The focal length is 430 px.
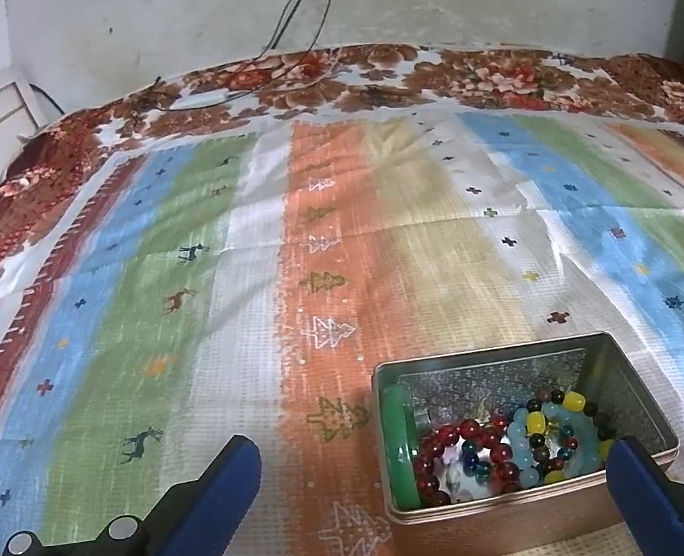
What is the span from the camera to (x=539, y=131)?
27.43 inches

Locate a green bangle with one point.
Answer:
(395, 446)

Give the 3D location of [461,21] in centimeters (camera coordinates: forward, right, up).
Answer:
(99.3, 28.2, 71.2)

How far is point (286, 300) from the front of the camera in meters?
0.370

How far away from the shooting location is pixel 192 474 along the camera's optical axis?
9.28 inches

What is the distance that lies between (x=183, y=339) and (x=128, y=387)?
0.208 feet

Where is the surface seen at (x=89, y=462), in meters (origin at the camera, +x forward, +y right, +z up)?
(0.247, -0.187, -0.120)

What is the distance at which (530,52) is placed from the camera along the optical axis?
39.65 inches

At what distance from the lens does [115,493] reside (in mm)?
227

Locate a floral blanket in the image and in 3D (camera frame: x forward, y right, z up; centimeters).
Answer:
[460,78], at (91.5, 25.7, 48.0)

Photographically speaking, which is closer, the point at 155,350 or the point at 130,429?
the point at 130,429

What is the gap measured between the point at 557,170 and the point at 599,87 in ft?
1.971

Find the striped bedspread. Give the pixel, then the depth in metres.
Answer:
(355, 225), 0.463 metres

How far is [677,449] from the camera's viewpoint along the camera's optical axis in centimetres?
13.8

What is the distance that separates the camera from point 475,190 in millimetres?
501

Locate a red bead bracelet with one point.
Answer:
(447,454)

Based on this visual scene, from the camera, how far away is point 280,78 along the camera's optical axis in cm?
97.1

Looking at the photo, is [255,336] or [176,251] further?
[176,251]

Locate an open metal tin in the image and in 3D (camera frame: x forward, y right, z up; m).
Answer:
[572,527], at (0.164, 0.110, -0.124)

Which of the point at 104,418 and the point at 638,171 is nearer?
the point at 104,418

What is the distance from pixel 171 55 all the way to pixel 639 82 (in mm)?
1278

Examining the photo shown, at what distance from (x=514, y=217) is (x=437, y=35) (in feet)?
2.717
